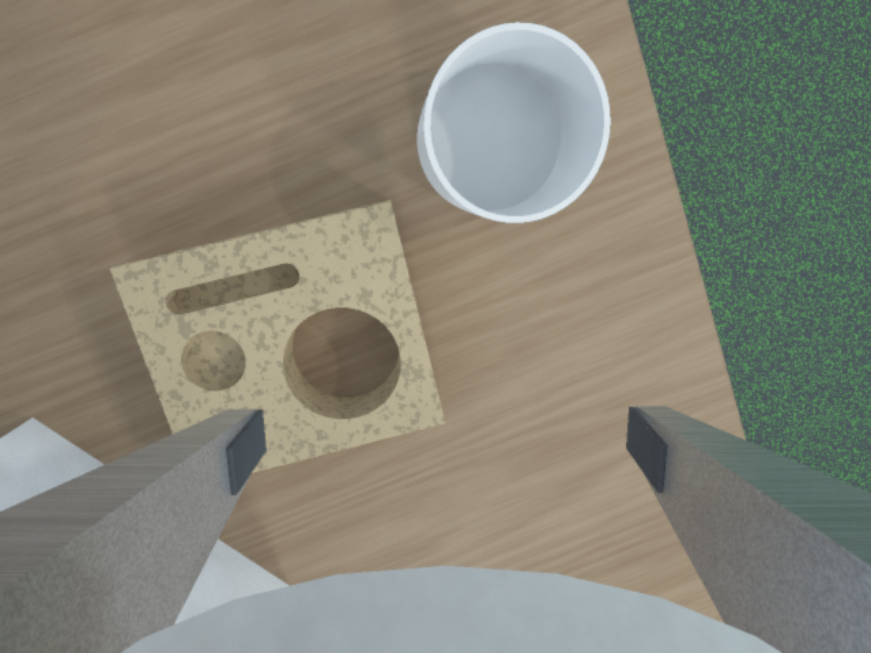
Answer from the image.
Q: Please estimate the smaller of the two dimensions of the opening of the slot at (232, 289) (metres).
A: 0.009m
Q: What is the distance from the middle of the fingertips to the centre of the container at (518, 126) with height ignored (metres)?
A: 0.077m
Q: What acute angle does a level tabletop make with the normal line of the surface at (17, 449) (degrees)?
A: 0°
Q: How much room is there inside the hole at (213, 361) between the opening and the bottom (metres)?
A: 0.009m
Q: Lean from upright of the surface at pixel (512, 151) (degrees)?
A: 90°
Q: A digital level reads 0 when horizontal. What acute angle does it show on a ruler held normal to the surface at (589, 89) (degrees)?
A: 1°
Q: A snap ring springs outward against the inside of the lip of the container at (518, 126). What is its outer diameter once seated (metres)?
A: 0.057m
